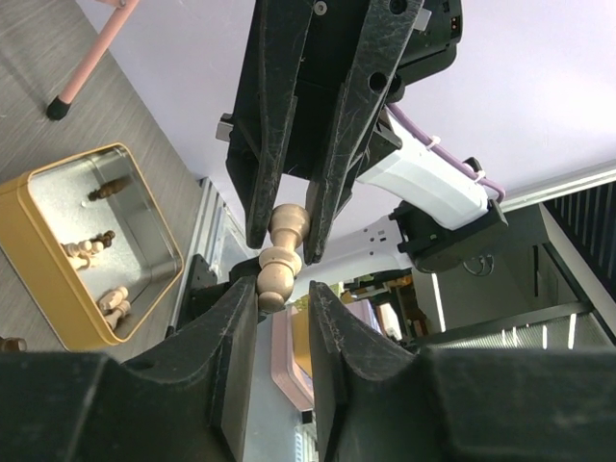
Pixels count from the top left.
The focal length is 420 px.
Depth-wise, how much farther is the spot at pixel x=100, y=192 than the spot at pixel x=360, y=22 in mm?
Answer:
312
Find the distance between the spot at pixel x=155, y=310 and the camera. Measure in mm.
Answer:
555
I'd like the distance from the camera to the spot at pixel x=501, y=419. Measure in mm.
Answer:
31
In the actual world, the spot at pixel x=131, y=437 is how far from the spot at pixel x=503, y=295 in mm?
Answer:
5245
